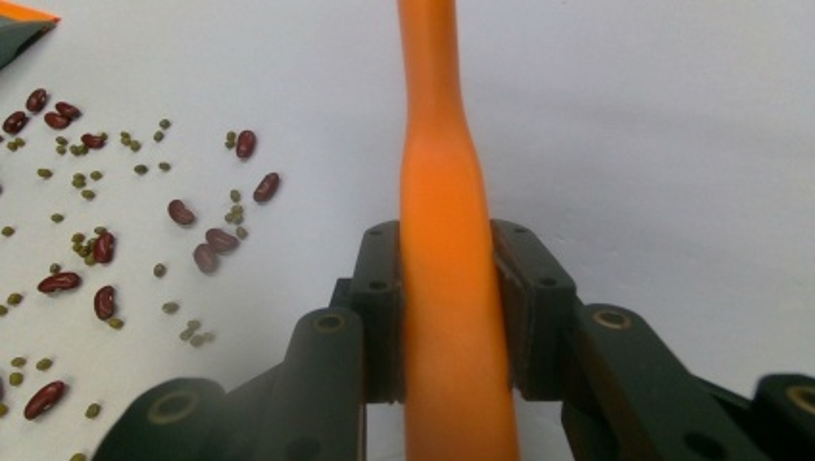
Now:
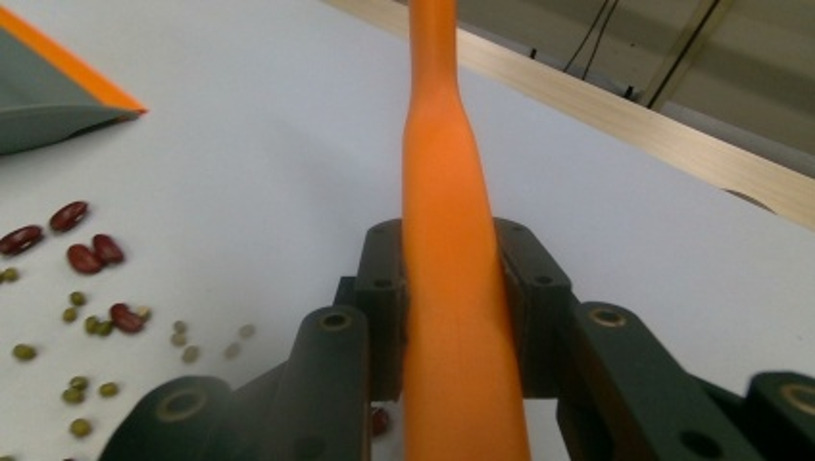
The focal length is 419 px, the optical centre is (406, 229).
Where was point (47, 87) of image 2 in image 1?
out of view
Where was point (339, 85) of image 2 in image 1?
out of view
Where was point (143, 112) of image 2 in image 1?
[57, 20]
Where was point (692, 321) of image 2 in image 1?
[479, 19]
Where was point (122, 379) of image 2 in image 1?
[102, 170]
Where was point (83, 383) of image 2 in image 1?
[81, 176]
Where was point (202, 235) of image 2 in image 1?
[124, 83]
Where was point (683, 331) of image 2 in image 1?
[470, 28]
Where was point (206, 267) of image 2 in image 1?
[132, 101]
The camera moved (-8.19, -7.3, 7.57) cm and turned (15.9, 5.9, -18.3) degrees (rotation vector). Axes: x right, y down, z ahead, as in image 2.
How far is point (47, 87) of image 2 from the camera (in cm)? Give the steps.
Same point in image 1: out of view, so can't triangulate
Depth ≈ 21.4 cm
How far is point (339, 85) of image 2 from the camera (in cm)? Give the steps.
Same point in image 1: out of view, so can't triangulate
Depth ≈ 26.2 cm
